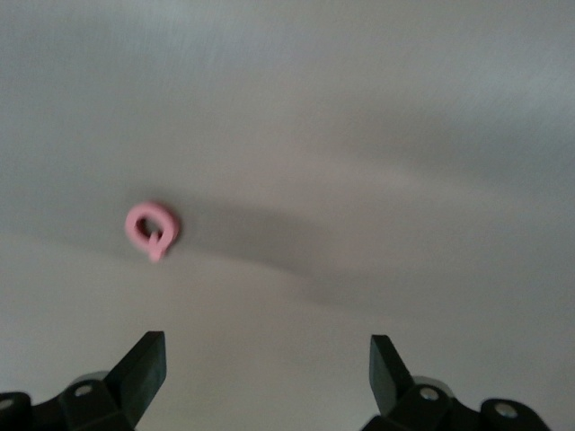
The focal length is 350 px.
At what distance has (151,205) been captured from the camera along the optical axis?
0.23 m

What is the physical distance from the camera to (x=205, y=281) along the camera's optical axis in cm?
24.3

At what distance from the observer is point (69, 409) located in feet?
0.31

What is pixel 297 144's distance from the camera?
204 mm

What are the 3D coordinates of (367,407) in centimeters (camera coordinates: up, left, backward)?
(-14.6, -5.9, -26.8)

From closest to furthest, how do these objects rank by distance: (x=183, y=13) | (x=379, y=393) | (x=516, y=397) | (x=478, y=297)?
(x=379, y=393) → (x=183, y=13) → (x=478, y=297) → (x=516, y=397)

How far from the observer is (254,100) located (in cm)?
19.8

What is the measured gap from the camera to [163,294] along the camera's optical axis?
251mm

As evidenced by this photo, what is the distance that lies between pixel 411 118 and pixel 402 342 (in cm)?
15.2

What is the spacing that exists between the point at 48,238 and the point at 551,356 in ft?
1.18

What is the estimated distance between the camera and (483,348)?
9.38 inches

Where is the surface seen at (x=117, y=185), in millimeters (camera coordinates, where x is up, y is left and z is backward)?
(22, 113, -225)

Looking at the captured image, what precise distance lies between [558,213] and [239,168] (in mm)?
189

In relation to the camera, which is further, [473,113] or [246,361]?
[246,361]

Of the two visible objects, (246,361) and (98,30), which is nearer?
(98,30)

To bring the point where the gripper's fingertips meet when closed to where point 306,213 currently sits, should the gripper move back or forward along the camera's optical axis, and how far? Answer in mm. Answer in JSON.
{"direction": "forward", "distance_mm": 54}

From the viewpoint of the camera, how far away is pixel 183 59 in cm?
19.4

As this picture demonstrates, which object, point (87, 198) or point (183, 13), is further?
point (87, 198)

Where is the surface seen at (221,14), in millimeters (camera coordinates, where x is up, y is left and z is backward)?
(109, 37, -184)

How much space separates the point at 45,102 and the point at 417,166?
0.747ft

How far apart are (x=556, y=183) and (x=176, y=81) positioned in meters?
0.22

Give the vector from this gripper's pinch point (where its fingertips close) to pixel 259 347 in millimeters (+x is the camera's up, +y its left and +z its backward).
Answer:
(-33, 13, -94)

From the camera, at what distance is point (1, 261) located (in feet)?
0.85

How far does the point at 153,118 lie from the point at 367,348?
0.21 m

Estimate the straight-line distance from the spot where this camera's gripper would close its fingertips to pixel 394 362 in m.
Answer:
0.06

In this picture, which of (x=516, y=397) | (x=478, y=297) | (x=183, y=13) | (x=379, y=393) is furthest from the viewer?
(x=516, y=397)

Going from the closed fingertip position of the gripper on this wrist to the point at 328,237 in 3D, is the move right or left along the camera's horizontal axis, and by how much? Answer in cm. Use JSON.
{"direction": "right", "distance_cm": 3.4}
